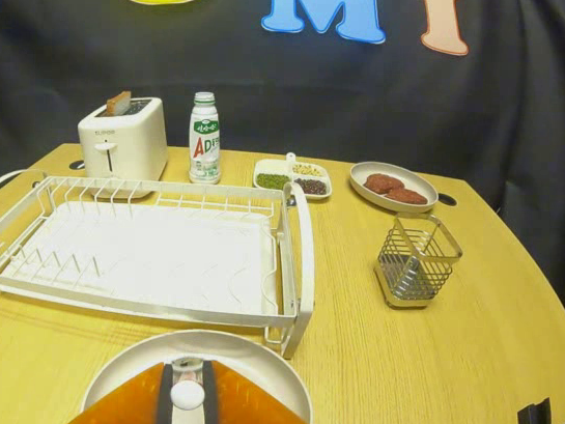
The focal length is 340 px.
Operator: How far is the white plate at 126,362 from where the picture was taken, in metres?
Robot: 0.236 metres
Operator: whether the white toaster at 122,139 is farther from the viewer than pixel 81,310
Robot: yep
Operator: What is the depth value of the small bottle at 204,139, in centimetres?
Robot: 58.0 centimetres
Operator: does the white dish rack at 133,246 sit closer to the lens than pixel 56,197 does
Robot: yep
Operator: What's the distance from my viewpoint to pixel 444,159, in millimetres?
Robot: 991 millimetres
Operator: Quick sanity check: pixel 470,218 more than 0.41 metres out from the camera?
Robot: yep
